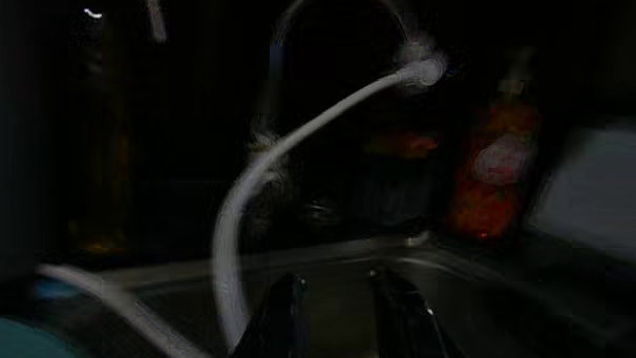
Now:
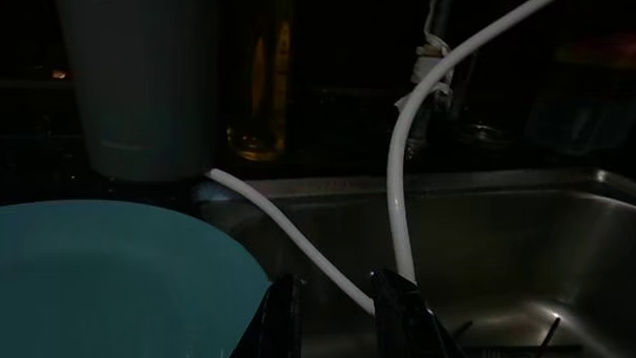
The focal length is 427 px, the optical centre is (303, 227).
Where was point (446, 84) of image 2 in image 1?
[277, 173]
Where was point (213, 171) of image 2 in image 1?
[47, 269]
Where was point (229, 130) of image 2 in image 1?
[72, 226]
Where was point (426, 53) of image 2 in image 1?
[256, 147]
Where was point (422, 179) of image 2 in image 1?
[264, 257]
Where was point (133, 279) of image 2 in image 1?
out of view
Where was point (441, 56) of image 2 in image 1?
[267, 150]
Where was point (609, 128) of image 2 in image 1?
[411, 203]
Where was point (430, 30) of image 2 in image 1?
[256, 130]
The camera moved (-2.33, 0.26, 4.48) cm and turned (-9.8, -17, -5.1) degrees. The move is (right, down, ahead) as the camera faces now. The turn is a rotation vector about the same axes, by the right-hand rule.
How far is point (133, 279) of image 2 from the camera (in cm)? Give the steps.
Same point in image 1: out of view, so can't triangulate
Depth ≈ 22.5 cm
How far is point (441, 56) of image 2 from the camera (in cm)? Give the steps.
Same point in image 1: (267, 150)
Lens distortion: small
Without the rotation = (267, 150) rotated by (9.8, 17, 5.1) degrees = (408, 71)
Shift in x = 408 - 441 = -33 px
Pixels from centre = 408 - 303 = 105 px
Depth = (focal length · move right - pixels from centre · move ahead) / shift = (427 · (-2.33) - 105 · 4.48) / (-33) = (-994.91 - 470.4) / (-33) = -1465.31 / (-33) = 44.4 cm
